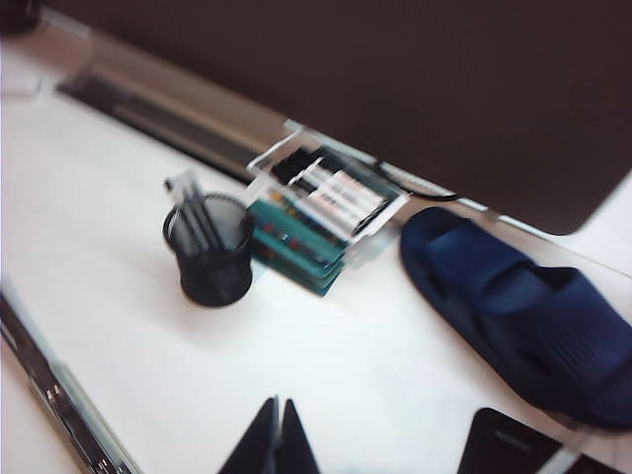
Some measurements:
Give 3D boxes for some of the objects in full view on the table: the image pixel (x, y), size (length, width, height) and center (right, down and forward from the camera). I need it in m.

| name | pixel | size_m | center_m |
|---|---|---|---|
| black mesh pen holder | [214, 276] | [0.086, 0.081, 0.096] | [-0.112, 0.021, 0.499] |

